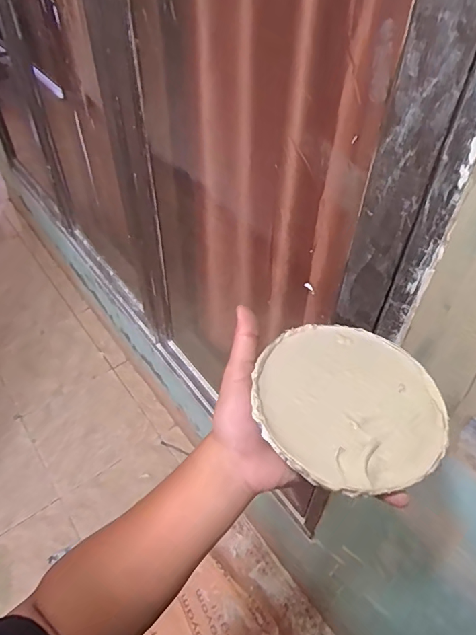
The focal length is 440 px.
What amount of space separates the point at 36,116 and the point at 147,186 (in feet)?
2.941

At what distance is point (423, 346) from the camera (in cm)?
52.7

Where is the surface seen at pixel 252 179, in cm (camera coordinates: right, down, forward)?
(3.6, -34.8, 111.4)

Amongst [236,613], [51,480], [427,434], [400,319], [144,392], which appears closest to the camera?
[427,434]

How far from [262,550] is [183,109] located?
1292 mm

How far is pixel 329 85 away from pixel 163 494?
0.710m

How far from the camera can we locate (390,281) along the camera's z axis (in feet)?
1.778

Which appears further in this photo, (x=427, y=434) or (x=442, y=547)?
(x=442, y=547)

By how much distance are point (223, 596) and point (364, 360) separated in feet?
3.986

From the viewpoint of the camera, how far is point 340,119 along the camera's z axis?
812mm

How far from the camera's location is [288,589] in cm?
131.7

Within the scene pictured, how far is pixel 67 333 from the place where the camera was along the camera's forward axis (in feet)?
6.115

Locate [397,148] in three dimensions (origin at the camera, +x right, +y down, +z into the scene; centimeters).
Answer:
(16.3, -17.2, 45.2)

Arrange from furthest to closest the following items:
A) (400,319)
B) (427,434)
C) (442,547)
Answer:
(442,547)
(400,319)
(427,434)

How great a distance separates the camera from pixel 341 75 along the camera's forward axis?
0.750m

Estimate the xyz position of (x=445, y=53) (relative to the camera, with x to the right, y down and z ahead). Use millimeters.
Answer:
(176, -223, 374)

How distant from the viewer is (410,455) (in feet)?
1.034

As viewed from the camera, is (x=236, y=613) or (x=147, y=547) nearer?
(x=147, y=547)

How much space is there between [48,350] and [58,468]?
1.642 ft

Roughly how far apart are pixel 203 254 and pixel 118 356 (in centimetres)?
70.6

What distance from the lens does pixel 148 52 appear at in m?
0.845

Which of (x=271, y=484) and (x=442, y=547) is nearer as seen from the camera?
(x=271, y=484)

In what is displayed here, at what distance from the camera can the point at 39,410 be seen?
163.9 cm
